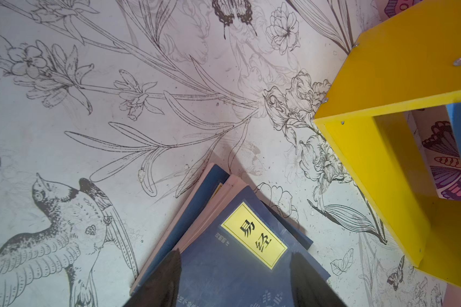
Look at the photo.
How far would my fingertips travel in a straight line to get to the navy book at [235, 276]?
0.113 meters
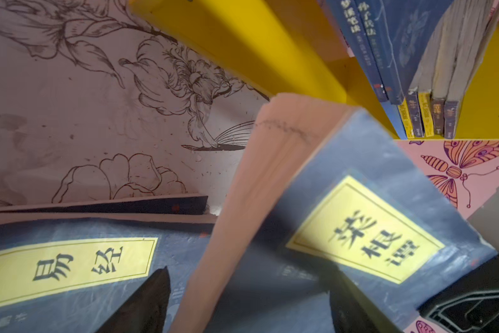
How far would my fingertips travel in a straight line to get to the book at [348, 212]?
0.052 meters
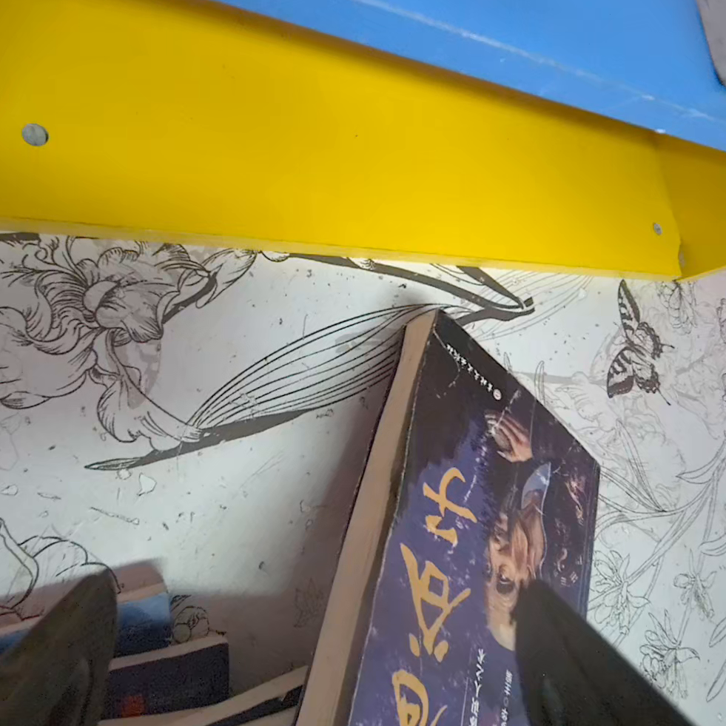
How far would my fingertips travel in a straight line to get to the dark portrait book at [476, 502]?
0.160 meters
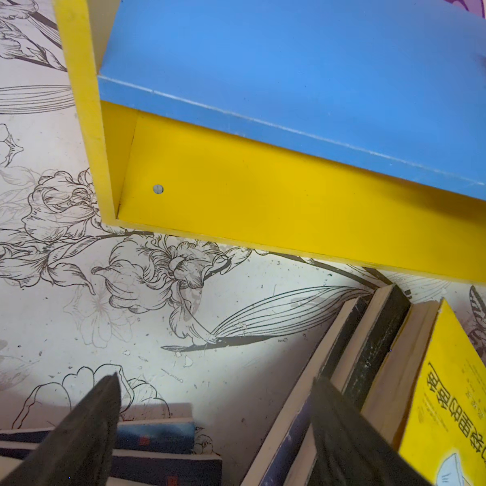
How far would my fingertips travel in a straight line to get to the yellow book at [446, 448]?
0.185 meters
